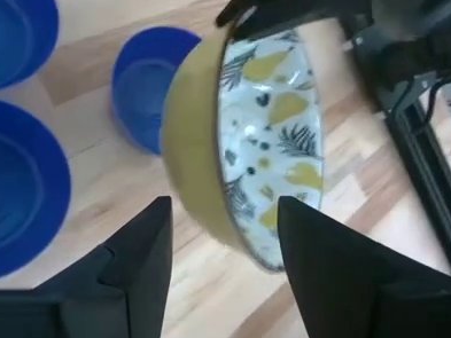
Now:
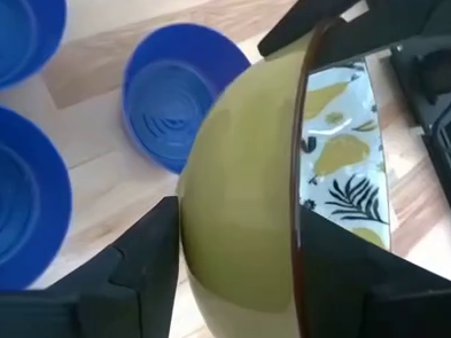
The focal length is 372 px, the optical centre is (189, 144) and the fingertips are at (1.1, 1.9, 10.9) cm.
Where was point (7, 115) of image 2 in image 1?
[11, 110]
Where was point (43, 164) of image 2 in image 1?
[44, 154]
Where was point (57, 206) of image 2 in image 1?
[58, 191]
